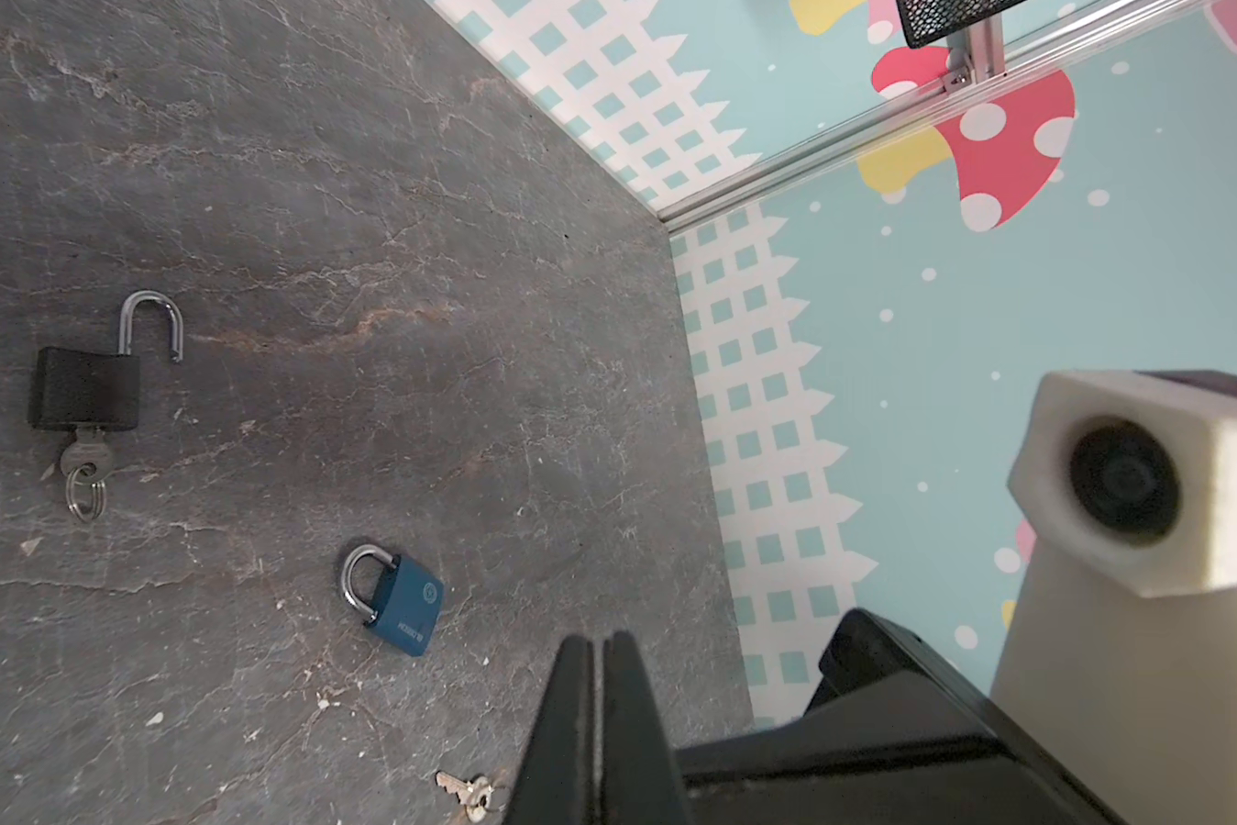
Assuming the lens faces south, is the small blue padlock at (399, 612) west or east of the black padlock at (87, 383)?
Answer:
West
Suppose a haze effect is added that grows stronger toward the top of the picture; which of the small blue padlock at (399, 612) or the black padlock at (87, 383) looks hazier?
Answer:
The black padlock
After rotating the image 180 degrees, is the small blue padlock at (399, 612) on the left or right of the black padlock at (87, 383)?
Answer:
Left
